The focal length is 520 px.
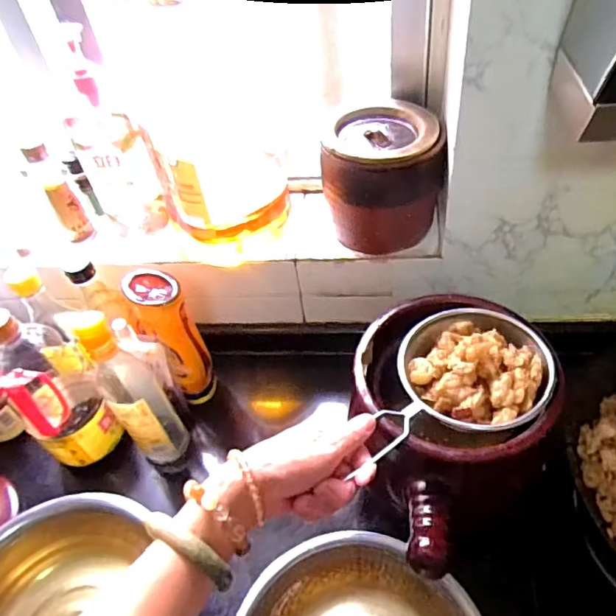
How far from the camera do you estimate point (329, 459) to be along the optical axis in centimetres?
40.2

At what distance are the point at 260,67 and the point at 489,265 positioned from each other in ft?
1.347

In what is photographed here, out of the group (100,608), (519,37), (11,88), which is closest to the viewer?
(100,608)

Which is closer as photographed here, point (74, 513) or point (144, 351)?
point (74, 513)

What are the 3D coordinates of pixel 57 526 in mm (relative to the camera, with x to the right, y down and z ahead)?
(-287, 250, 594)

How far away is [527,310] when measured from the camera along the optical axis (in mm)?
716

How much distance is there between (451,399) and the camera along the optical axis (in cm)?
48.0

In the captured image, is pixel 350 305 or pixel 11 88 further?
pixel 11 88

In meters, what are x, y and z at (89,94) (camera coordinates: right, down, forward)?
(-0.258, -0.252, 0.612)

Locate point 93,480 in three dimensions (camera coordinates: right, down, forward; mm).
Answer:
(-317, 255, 769)

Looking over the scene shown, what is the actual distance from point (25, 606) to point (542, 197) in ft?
2.387

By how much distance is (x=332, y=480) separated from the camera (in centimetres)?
41.1

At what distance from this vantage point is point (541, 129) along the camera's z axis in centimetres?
52.1

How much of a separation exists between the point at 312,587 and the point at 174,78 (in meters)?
0.624

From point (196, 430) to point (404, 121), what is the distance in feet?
1.691

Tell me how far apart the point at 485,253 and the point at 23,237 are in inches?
27.30

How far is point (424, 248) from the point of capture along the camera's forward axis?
672mm

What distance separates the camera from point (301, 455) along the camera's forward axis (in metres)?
0.401

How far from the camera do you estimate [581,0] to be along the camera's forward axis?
1.446 feet

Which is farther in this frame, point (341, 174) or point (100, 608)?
point (341, 174)

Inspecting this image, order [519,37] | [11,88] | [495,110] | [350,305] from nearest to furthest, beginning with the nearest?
[519,37]
[495,110]
[350,305]
[11,88]

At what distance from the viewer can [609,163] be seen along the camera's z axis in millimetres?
547

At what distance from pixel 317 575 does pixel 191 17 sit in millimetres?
692
